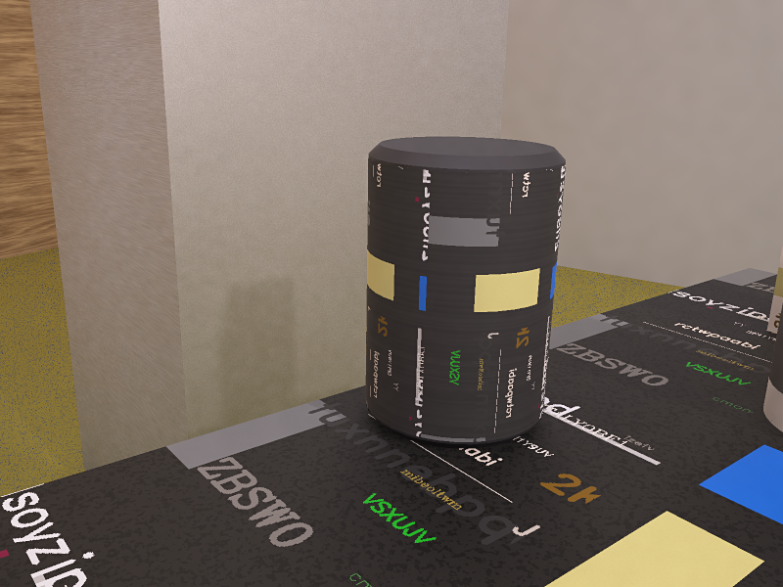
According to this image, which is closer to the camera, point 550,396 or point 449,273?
point 449,273

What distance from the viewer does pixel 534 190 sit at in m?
0.255

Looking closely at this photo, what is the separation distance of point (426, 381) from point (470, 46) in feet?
2.940

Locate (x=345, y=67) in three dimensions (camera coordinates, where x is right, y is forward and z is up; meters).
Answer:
(-0.058, 0.951, 0.289)

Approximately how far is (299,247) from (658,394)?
69.4 cm

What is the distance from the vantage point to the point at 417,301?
265 millimetres

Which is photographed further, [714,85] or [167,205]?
[714,85]

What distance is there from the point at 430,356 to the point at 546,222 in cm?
6.3

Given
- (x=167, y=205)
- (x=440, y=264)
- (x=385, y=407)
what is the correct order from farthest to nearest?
(x=167, y=205) > (x=385, y=407) > (x=440, y=264)

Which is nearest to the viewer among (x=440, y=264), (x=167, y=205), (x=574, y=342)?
(x=440, y=264)

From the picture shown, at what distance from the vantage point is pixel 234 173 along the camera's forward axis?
2.921 feet

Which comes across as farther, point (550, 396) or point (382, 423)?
point (550, 396)

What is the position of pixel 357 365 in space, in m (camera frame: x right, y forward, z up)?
(-0.049, 1.089, -0.105)

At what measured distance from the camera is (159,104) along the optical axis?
2.727 feet

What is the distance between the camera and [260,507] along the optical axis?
24.3 centimetres

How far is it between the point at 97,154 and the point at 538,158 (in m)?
0.909

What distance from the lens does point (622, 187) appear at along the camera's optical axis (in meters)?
2.686

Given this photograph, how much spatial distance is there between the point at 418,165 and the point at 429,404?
0.087 meters

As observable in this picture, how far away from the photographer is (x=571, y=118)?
2.731 metres

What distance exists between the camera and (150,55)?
82.7 cm

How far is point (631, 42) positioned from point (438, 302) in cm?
257.8

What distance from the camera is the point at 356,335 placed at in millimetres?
1074

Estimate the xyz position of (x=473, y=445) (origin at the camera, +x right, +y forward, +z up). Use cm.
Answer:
(3.1, 27.9, -5.7)
